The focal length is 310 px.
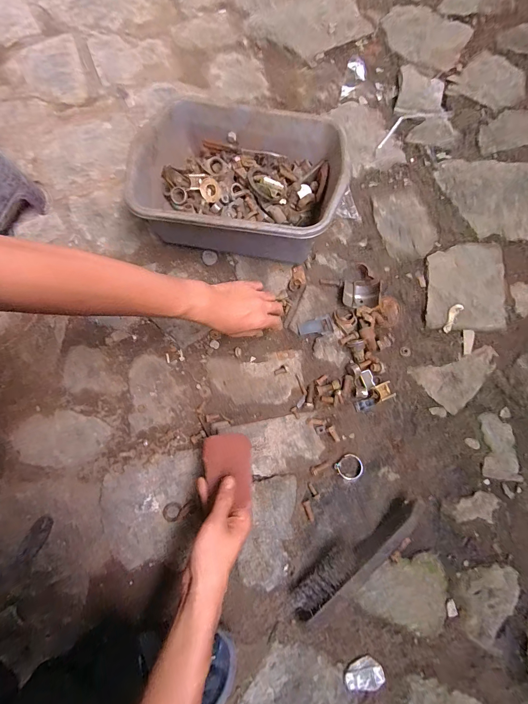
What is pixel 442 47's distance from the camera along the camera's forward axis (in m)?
0.721

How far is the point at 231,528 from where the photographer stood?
36.3 centimetres

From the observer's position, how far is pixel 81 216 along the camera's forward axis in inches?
23.22

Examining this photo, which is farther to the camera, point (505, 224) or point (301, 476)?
point (505, 224)

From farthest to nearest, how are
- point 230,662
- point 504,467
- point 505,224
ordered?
1. point 505,224
2. point 504,467
3. point 230,662

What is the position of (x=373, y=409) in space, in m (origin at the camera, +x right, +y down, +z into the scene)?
(0.185, 0.097, 0.525)

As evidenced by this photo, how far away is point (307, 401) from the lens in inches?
20.80

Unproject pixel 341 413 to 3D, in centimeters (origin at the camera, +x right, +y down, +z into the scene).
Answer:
(13.1, 10.3, 52.4)

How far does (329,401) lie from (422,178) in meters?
0.512

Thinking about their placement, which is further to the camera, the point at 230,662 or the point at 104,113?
the point at 104,113

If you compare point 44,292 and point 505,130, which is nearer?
point 44,292

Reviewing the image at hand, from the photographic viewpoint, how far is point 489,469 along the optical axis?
0.502 m

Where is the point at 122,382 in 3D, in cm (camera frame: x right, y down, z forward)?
(-24.3, 5.3, 53.6)

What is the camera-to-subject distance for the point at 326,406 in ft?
1.731

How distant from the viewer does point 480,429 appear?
0.511 meters

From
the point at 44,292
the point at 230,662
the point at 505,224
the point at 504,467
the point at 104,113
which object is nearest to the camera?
the point at 44,292

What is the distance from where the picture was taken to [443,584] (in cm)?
46.2

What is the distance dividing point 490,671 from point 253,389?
0.520 m

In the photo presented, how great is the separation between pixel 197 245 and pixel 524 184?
65.3 centimetres

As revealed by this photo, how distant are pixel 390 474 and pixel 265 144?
0.619m

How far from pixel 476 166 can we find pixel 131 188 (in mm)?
660

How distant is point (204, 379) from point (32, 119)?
2.270ft

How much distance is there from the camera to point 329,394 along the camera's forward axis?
0.528 meters
